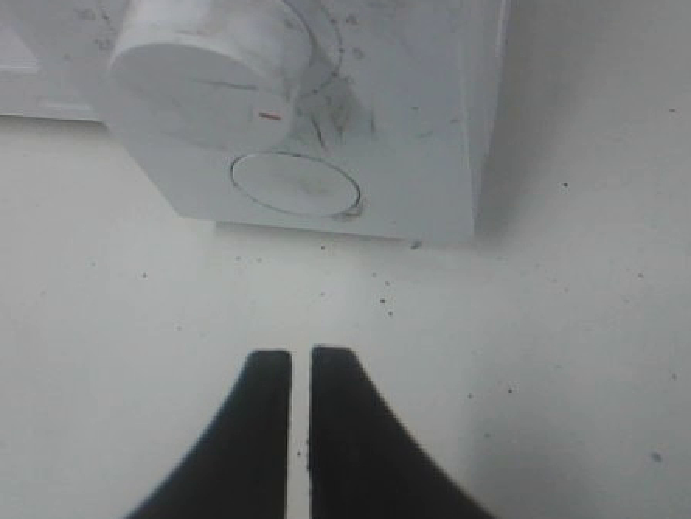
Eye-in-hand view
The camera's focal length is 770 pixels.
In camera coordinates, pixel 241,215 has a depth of 229 millimetres.
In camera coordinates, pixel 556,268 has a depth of 232 millimetres.
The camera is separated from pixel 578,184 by 242 millimetres.
